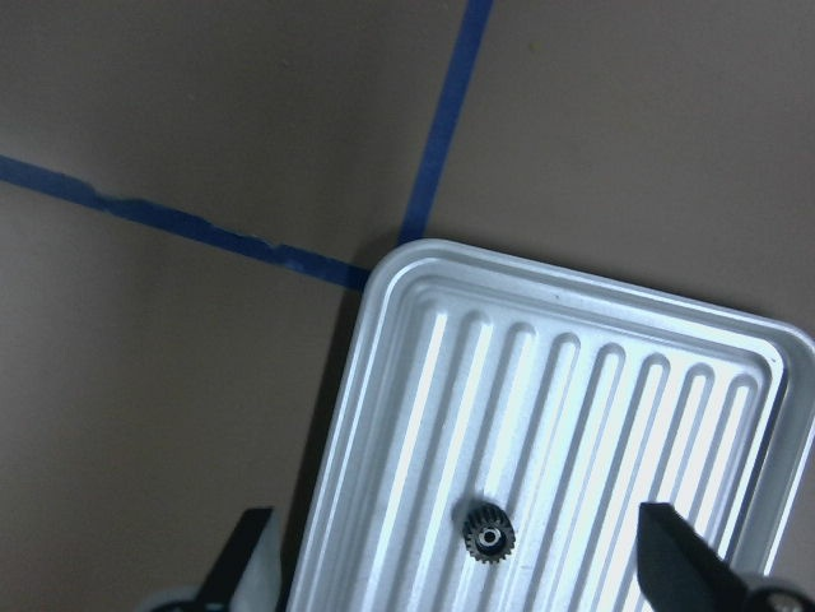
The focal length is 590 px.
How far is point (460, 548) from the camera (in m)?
0.246
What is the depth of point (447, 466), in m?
0.242
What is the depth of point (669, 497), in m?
0.246
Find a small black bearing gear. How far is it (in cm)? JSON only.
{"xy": [488, 528], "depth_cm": 23.7}
